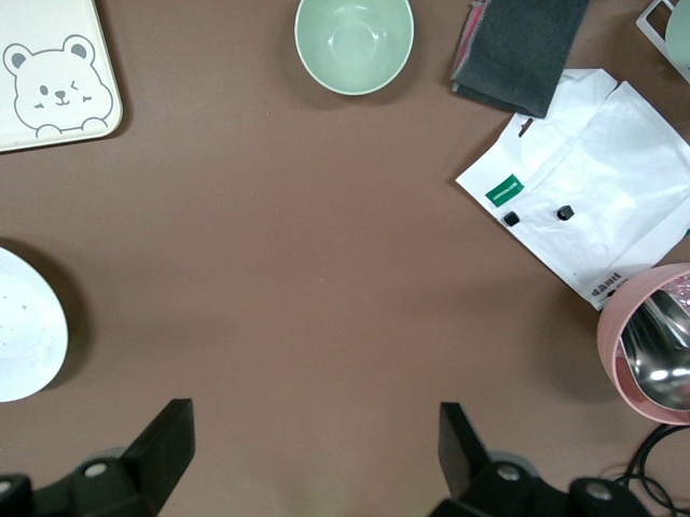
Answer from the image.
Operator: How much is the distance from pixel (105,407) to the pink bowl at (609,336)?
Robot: 670 mm
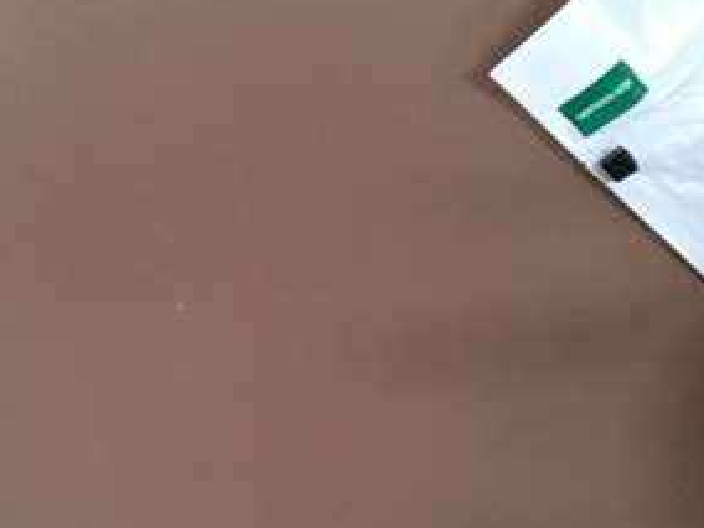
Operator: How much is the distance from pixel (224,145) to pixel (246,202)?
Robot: 33 mm
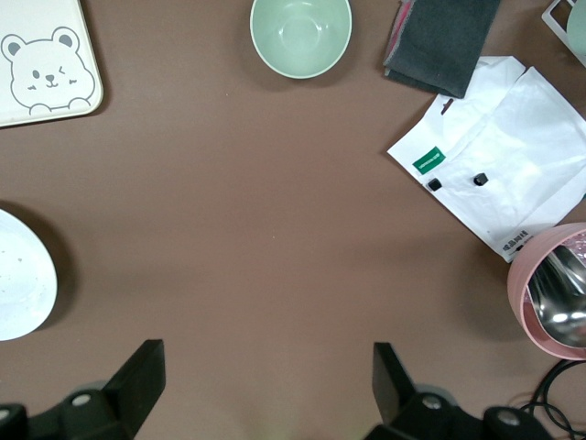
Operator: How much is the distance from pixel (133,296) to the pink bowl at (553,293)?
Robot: 641 mm
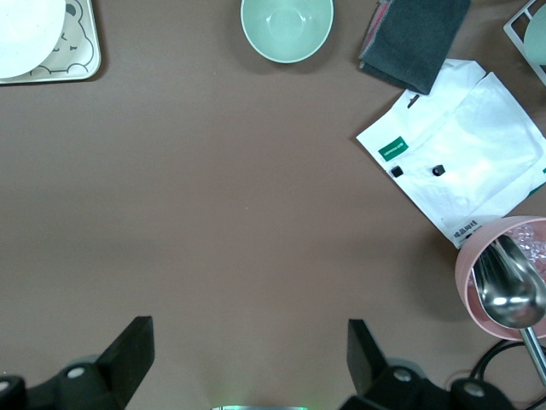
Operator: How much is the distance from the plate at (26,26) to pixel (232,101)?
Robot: 314 mm
